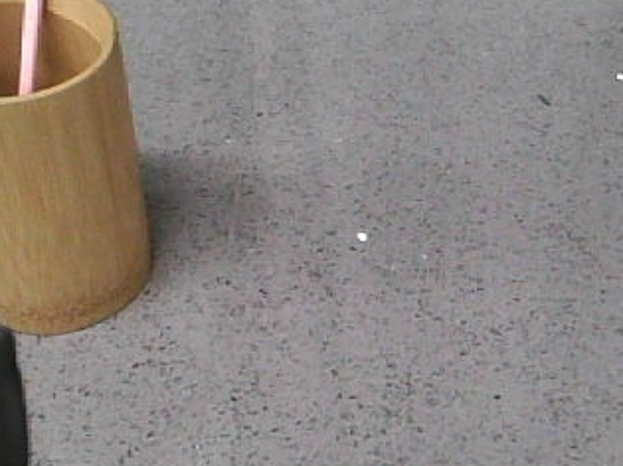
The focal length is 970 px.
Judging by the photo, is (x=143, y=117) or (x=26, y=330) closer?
(x=26, y=330)

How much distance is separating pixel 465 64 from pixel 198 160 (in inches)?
6.91

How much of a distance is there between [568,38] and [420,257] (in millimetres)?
214

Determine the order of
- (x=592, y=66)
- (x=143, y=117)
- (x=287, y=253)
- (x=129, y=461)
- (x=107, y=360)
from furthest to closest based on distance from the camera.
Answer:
(x=592, y=66) > (x=143, y=117) > (x=287, y=253) > (x=107, y=360) > (x=129, y=461)

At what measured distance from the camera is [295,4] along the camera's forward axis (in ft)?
2.018

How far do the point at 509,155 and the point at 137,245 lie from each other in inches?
8.11

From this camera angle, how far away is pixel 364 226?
0.477 metres

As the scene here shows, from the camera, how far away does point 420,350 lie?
425 mm

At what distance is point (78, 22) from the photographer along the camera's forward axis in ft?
1.274

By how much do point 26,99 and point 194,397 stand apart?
0.466 ft

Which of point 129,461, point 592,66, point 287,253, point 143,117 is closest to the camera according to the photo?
point 129,461

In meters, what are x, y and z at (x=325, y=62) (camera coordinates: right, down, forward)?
(0.008, -0.102, 0.573)

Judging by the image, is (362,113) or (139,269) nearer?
(139,269)

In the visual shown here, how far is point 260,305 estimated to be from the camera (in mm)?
441

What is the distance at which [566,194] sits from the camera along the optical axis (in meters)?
0.494

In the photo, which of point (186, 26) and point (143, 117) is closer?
point (143, 117)

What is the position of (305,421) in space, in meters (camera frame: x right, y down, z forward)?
(-0.002, 0.074, 0.400)

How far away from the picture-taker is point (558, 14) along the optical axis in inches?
24.00

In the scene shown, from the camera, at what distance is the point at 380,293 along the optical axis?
1.465 feet

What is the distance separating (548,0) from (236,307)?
1.052 feet

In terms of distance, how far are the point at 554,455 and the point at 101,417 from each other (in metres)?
0.178

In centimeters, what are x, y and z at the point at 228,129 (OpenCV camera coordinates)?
(-4.5, -5.6, 52.8)

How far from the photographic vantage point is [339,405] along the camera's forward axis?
405mm
